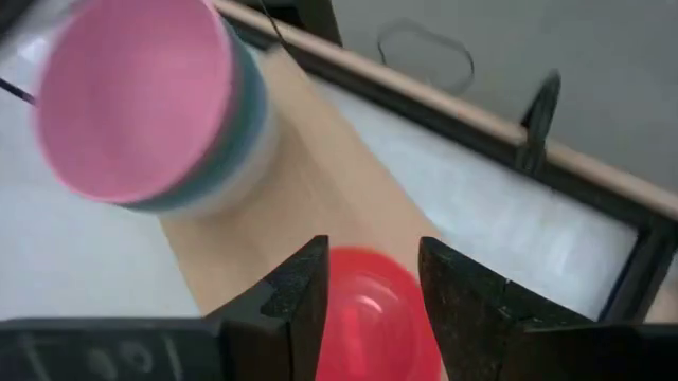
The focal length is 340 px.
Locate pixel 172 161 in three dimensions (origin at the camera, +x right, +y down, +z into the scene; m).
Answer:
(-0.116, -0.021, 0.231)

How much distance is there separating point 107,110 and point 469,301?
28.8cm

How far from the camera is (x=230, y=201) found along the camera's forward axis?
28.5 cm

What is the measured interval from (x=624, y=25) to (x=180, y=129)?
1.498 ft

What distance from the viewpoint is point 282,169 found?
32.6 cm

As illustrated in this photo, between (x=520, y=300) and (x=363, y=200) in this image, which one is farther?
(x=363, y=200)

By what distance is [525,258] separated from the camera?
0.301 m

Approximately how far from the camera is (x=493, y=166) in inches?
12.99

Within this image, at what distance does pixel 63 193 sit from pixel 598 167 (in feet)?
1.931

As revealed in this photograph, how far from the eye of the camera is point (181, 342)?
0.034m

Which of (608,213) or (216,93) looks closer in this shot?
(216,93)

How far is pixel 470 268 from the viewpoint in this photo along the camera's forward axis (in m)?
0.080

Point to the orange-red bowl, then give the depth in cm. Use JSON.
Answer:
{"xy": [370, 316], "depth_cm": 26.0}

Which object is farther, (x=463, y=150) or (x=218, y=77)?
(x=463, y=150)

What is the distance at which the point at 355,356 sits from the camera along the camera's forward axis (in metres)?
0.255

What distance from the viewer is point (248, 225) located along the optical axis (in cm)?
31.6

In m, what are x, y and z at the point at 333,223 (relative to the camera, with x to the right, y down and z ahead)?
(-0.009, 0.027, 0.299)

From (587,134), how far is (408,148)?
18.3 cm
